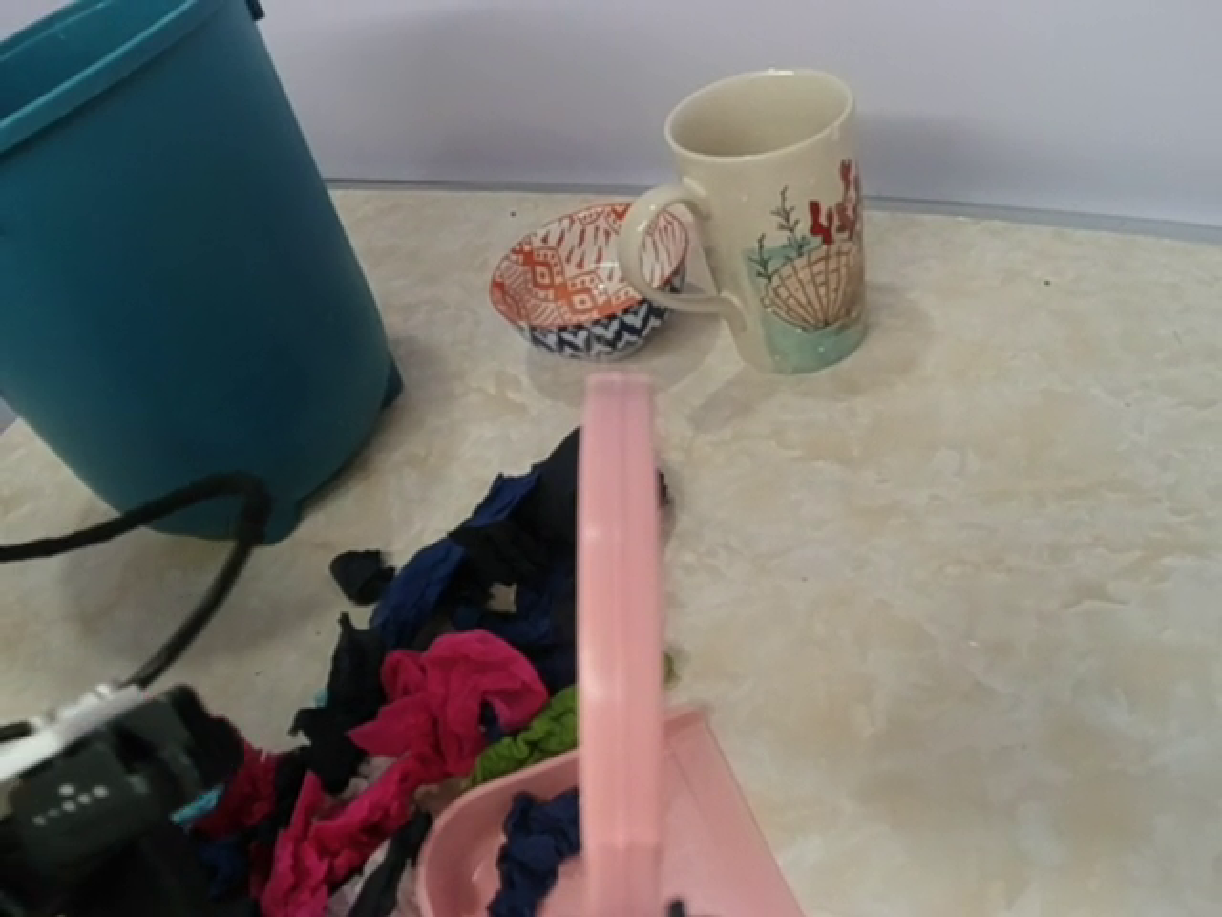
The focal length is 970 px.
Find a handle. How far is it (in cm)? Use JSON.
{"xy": [617, 472], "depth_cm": 14.0}
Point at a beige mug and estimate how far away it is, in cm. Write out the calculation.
Pixel: (783, 281)
Edge pixels: (741, 75), (741, 356)
Span in pixels = 356 - 75 = 281 px
Real span: about 14.9 cm
Depth = focal length * real span / span in pixels = 970 * 14.9 / 281 = 51.4 cm
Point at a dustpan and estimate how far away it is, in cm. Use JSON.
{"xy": [642, 860], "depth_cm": 10.9}
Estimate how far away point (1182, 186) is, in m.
0.519
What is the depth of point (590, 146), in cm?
72.3
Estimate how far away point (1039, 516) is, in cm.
41.2
